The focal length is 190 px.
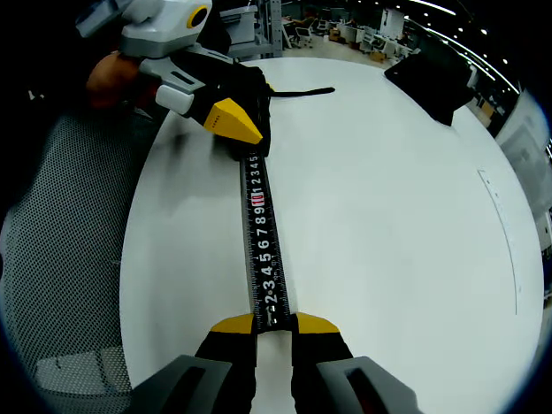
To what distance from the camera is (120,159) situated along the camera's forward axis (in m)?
0.192

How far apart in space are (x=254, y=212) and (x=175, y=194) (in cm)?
9.4

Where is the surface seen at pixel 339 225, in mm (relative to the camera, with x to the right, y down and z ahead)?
(54, 15, 154)

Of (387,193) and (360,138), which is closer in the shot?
(387,193)

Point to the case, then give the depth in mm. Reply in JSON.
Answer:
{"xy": [244, 95], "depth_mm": 164}

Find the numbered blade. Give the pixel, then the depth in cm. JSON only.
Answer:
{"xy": [262, 234], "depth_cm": 13.3}

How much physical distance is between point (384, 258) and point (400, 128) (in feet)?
0.689

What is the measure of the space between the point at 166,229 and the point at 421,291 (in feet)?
0.810

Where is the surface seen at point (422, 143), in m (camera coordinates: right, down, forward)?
(0.223, -0.102, 0.211)

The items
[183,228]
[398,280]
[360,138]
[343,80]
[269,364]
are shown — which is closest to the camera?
[269,364]

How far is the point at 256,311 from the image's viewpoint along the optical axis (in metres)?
0.103

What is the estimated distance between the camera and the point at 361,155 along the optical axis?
192 mm

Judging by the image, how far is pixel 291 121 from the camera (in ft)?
0.724

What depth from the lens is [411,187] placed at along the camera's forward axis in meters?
0.172

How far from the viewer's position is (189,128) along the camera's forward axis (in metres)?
0.227

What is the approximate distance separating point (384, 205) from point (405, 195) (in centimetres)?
3.7

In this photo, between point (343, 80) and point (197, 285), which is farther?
point (343, 80)

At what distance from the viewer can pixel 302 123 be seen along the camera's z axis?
0.219 meters

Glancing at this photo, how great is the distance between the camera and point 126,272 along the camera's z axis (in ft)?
0.439
